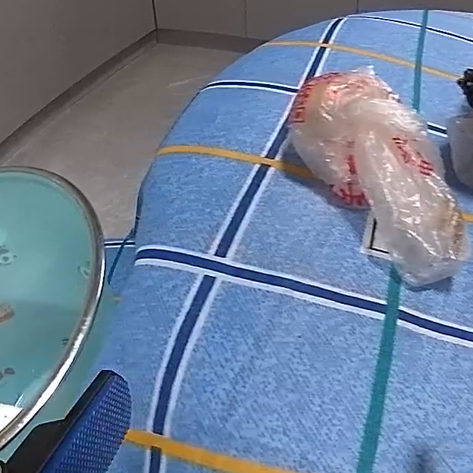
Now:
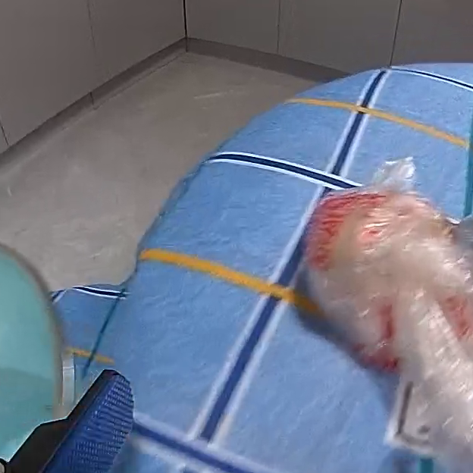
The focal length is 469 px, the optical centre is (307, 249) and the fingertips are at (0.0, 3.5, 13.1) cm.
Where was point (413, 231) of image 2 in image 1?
[365, 94]
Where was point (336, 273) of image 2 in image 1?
[309, 123]
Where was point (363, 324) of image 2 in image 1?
[332, 164]
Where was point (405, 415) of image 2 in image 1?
[374, 237]
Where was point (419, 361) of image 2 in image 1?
[377, 187]
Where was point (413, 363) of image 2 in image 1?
[373, 190]
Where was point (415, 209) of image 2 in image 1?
[366, 80]
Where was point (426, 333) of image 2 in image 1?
[380, 162]
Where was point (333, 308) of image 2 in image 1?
[309, 154]
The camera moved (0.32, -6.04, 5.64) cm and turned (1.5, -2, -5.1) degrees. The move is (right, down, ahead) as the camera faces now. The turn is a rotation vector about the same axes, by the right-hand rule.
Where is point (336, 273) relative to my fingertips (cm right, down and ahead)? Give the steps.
Match in image 1: (309, 123)
Lens distortion: small
With the camera's turn undone = (309, 123) rotated by (-1.5, 2, 5.1) degrees = (336, 137)
Parallax in y = 137 - 273 = -136 px
Pixels from centre = 137 - 249 = -112 px
Depth = (focal length * move down - pixels from centre * move ahead) / parallax = (469 * (-6.04) - (-112) * 5.64) / (-136) = (-2832.76 - (-631.68)) / (-136) = -2201.08 / (-136) = 16.2 cm
Right of the camera = (x - centre x) * depth / focal length = (336 - 307) * 16.2 / 469 = 1.0 cm
Down from the camera = (y - centre y) * depth / focal length = (273 - 249) * 16.2 / 469 = 0.8 cm
Offset = (right, down, depth) - fingertips = (1.0, 0.8, 16.2) - (0.0, 3.5, 13.1) = (1.0, -2.7, 3.1) cm
Between the fingers? no
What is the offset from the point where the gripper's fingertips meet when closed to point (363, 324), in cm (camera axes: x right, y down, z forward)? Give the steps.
Match in image 1: (332, 164)
Lens distortion: small
With the camera's turn undone = (332, 164) rotated by (-1.5, 2, 5.1) degrees = (355, 180)
Parallax in y = 180 - 324 = -144 px
Pixels from centre = 180 - 249 = -69 px
Depth = (focal length * move down - pixels from centre * move ahead) / parallax = (469 * (-6.04) - (-69) * 5.64) / (-144) = (-2832.76 - (-389.16)) / (-144) = -2443.6 / (-144) = 17.0 cm
Right of the camera = (x - centre x) * depth / focal length = (363 - 307) * 17.0 / 469 = 2.0 cm
Down from the camera = (y - centre y) * depth / focal length = (324 - 249) * 17.0 / 469 = 2.7 cm
Offset = (right, down, depth) - fingertips = (2.0, 2.7, 17.0) - (0.0, 3.5, 13.1) = (2.0, -0.8, 3.9) cm
Between the fingers? no
